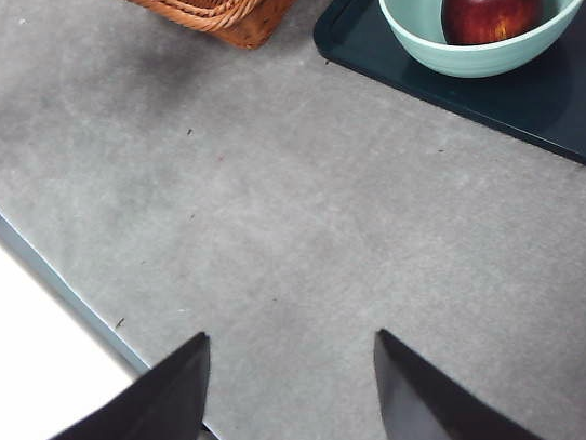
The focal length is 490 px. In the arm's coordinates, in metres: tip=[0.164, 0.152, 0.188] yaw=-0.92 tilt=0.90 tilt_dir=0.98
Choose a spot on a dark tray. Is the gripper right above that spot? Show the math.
Dark tray: pixel (563, 102)
Going straight down, the gripper lands at: (405, 417)
Gap right in the image ≈ 0.113 m
Gap up in the image ≈ 0.175 m
Image right, in the arm's axes = (cos(yaw), sin(yaw)) = (cos(-0.92), sin(-0.92)) = (0.606, -0.796)
Image up, in the arm's axes = (-sin(yaw), cos(yaw)) = (0.796, 0.606)
Move = gap right · image right + gap up · image up = 0.113 · (0.606, -0.796) + 0.175 · (0.796, 0.606) = (0.208, 0.016) m
Target = tip + move = (0.164, 0.152) + (0.208, 0.016) = (0.372, 0.168) m
Distance to move = √(0.208² + 0.016²) = 0.209 m
Lined up (within 0.02 m)? 0.209 ≥ 0.02, so no
